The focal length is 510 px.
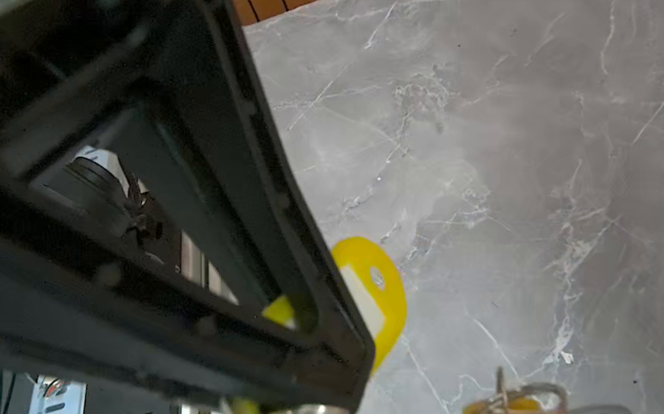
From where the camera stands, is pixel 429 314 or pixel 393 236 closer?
pixel 429 314

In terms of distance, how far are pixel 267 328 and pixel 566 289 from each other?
0.972 ft

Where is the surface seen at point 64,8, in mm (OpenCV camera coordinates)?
(-33, -23, 64)

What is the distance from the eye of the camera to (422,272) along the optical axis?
35.7 cm

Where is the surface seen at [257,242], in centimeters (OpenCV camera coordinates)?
(-1.3, 0.6, 8.9)

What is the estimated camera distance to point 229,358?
0.07 metres

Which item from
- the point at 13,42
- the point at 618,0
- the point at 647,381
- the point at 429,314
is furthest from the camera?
the point at 618,0

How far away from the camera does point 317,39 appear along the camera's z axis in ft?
1.69

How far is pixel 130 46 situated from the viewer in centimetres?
7.4

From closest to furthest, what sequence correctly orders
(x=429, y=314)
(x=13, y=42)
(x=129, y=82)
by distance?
(x=13, y=42)
(x=129, y=82)
(x=429, y=314)

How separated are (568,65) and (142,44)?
410mm

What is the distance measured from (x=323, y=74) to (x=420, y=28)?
0.10m

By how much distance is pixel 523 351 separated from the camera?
0.31m

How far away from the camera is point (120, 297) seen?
62 mm

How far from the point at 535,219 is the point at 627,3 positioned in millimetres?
213

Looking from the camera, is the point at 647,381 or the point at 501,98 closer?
the point at 647,381

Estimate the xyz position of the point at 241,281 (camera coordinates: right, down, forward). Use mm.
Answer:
(-17, 13, 95)

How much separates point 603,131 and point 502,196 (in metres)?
0.09

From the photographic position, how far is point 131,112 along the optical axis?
0.301 feet

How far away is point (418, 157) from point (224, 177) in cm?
33.2

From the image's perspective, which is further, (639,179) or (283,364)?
(639,179)

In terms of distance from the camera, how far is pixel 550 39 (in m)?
0.43

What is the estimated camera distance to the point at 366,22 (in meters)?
0.51
